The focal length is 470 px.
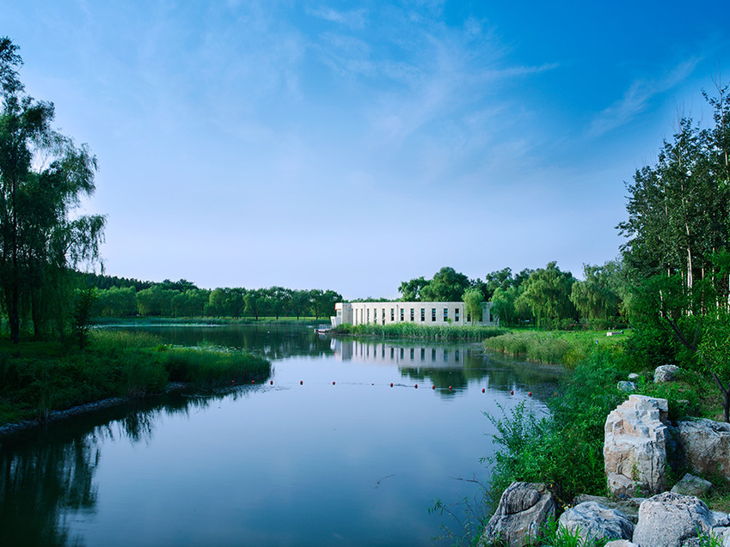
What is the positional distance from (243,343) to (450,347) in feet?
60.3

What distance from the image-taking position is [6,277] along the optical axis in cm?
1771

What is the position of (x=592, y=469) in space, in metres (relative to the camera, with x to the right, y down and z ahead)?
(3.44, 2.96, 7.01)

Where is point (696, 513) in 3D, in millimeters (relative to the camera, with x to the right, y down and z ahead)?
(3164, 2292, 4394)

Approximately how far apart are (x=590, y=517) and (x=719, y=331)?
501 centimetres

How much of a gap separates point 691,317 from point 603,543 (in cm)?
814

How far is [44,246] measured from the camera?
18.7 meters

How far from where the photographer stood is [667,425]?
22.2ft

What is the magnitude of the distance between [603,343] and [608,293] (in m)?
21.1

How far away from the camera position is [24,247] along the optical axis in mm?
18267

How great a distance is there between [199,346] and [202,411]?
11490 mm

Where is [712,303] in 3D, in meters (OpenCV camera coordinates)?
(7.23, 0.63, 9.55)

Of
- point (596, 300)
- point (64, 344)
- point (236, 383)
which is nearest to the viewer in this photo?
point (64, 344)

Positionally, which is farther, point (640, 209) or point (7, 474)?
point (640, 209)

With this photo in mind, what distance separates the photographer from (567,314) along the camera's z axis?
151 feet

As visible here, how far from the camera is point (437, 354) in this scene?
35534 mm

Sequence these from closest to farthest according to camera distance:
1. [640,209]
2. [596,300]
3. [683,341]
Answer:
[683,341], [640,209], [596,300]

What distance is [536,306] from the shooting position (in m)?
46.1

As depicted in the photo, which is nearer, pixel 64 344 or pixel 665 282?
pixel 665 282

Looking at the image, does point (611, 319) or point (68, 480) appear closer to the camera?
point (68, 480)

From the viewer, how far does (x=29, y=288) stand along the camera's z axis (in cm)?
1823

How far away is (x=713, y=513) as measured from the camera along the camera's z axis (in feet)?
14.7

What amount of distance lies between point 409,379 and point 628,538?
18.8 metres
